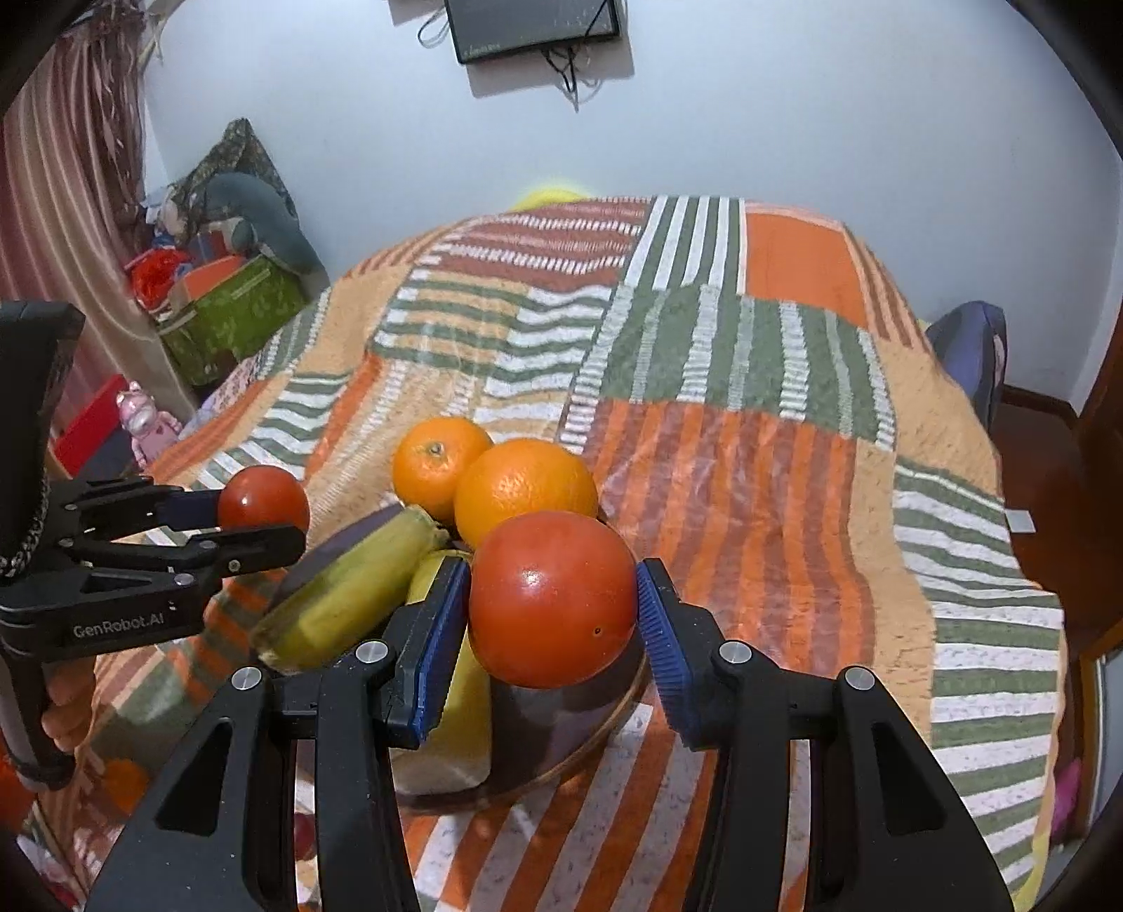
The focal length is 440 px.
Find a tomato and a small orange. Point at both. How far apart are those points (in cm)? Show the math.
Tomato: at (552, 600), depth ≈ 9.8 cm
Small orange: at (520, 476), depth ≈ 18.6 cm
Gap in the image plane ≈ 3.0 cm
Depth gap = 18.6 - 9.8 = 8.8 cm
Total distance = √(gap in the image plane² + depth gap²) = √(3.0² + 8.8²) = 9.3 cm
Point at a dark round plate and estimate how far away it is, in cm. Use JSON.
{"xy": [544, 732], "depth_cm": 13.1}
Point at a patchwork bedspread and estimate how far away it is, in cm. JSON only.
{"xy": [766, 419], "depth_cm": 23.2}
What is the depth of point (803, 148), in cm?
69.7
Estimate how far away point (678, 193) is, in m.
0.901
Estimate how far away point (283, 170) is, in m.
1.006
